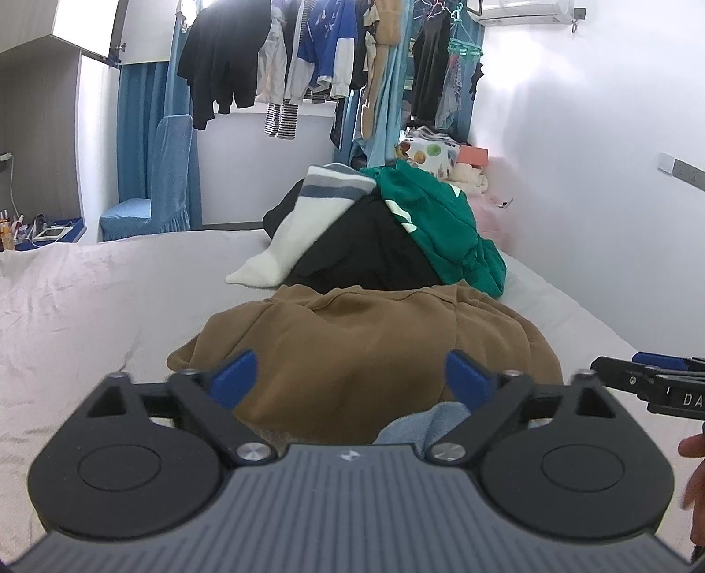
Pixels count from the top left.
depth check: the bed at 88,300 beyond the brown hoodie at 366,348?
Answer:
Yes.
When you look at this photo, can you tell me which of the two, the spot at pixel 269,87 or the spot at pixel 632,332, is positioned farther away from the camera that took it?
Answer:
The spot at pixel 269,87.
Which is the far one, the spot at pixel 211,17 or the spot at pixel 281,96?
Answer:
The spot at pixel 281,96.
